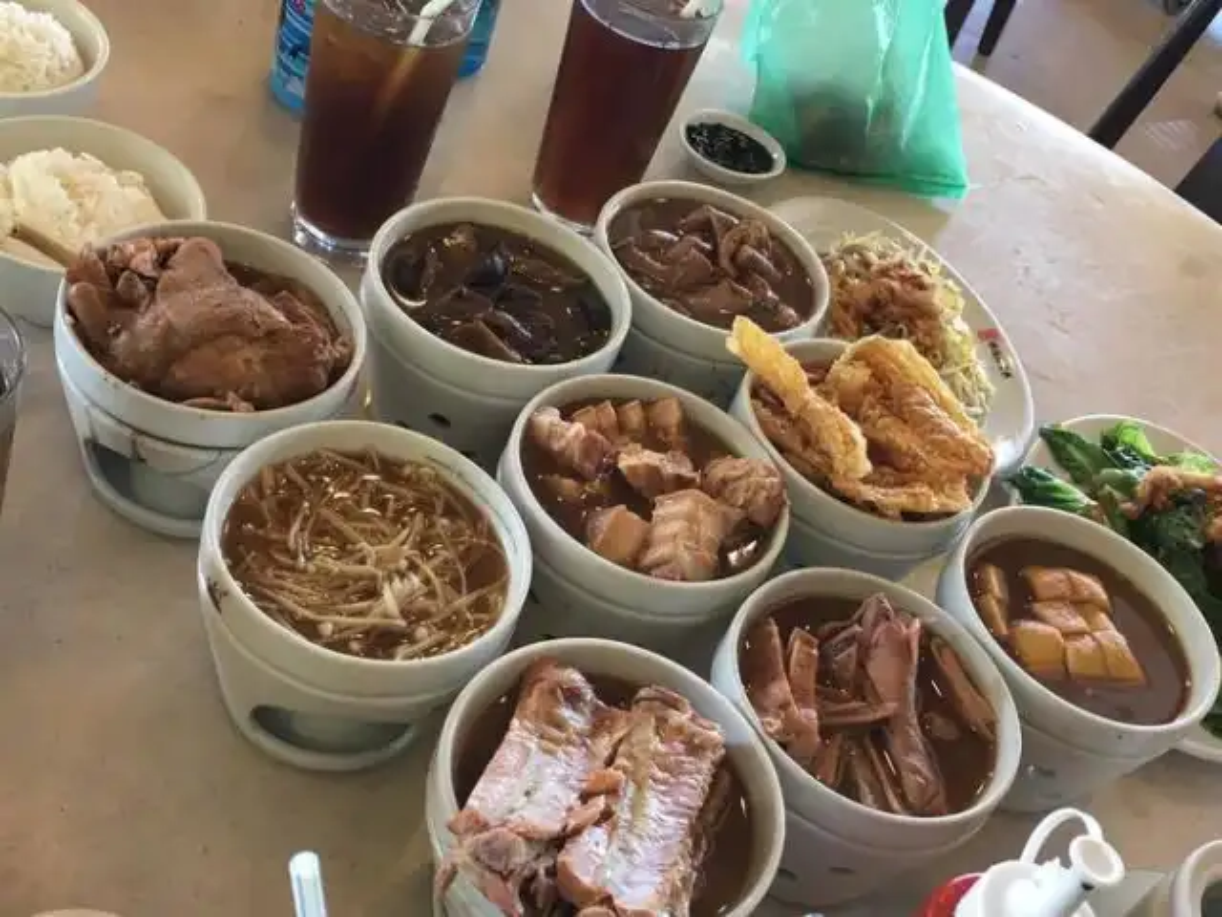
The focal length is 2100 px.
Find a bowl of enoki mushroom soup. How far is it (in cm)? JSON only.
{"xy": [356, 587], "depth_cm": 80.7}
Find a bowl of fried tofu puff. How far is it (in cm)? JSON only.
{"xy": [1079, 648], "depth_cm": 90.2}
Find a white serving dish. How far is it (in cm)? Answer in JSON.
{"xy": [329, 665], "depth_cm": 76.2}
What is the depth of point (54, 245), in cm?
91.5
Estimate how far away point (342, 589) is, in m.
0.805
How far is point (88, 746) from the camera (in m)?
0.795
